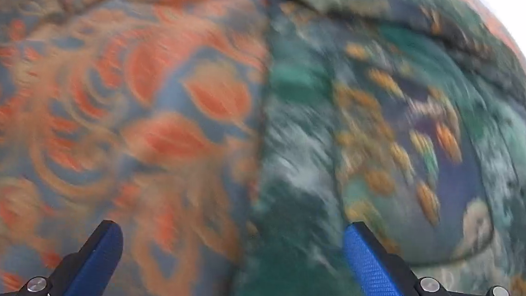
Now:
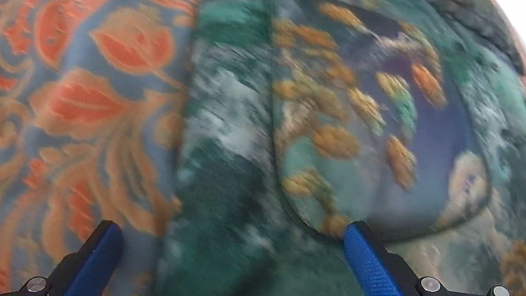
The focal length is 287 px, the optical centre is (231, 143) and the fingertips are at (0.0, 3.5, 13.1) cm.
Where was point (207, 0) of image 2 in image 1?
[277, 61]
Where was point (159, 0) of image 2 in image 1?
[234, 55]
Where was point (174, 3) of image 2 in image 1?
[247, 59]
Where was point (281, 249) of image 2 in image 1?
[338, 266]
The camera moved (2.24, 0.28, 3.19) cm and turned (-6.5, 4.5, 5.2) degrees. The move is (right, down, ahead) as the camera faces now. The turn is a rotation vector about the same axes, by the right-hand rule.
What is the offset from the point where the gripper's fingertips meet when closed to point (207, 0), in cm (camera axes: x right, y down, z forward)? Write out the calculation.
Same point in image 1: (277, 61)
Lens distortion: too large to triangulate
Depth by eye ≈ 14.5 cm
Right of the camera ≈ -1.3 cm
Down from the camera ≈ -8.0 cm
Offset = (right, down, depth) − fingertips = (-1.3, -8.0, 14.5) − (0.0, 3.5, 13.1) = (-1.3, -11.5, 1.4) cm
If I closed now, would that point be between the fingertips? no
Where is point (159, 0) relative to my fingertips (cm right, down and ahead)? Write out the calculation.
Same point in image 1: (234, 55)
Lens distortion: too large to triangulate
Depth by eye ≈ 14.5 cm
Right of the camera ≈ -4.1 cm
Down from the camera ≈ -8.1 cm
Offset = (right, down, depth) − fingertips = (-4.1, -8.1, 14.5) − (0.0, 3.5, 13.1) = (-4.1, -11.6, 1.4) cm
If I closed now, would that point be between the fingertips? no
